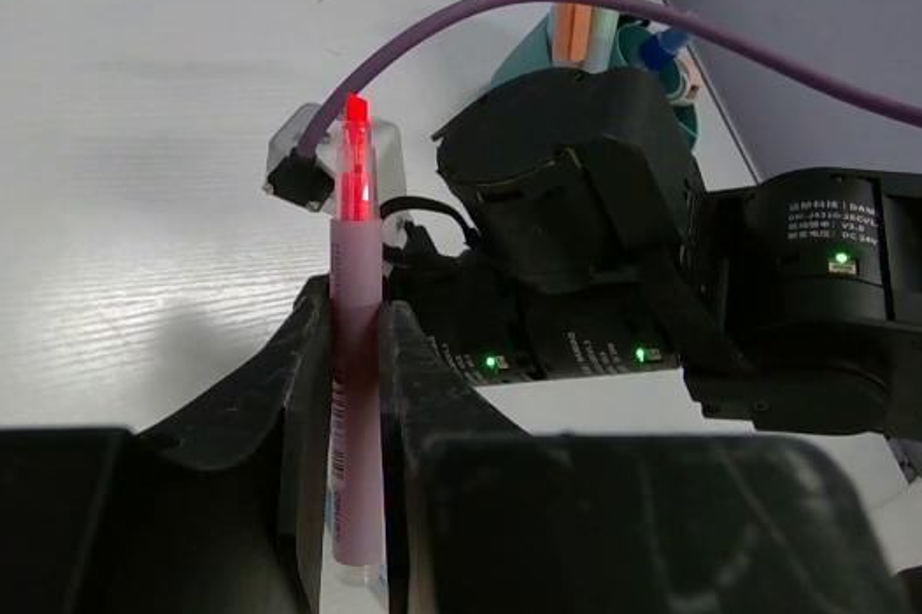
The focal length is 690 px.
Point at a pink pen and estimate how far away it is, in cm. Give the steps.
Pixel: (356, 228)
Endpoints: (354, 95), (357, 583)
Size in the image = sqrt((357 - 354)^2 + (583 - 95)^2) = 488 px
True size ≈ 10.8 cm
Depth = focal length * true size / size in the image = 690 * 10.8 / 488 = 15.3 cm
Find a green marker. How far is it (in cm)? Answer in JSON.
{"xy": [602, 30], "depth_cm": 45.5}
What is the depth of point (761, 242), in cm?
22.5
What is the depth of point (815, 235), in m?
0.214
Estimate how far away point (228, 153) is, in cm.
43.0
